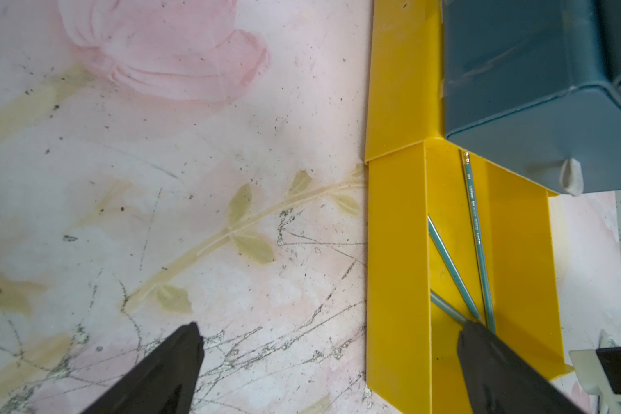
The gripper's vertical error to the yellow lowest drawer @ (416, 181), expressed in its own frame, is 7 mm up.
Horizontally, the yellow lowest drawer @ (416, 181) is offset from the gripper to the right.
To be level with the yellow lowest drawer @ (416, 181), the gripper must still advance 102 mm.
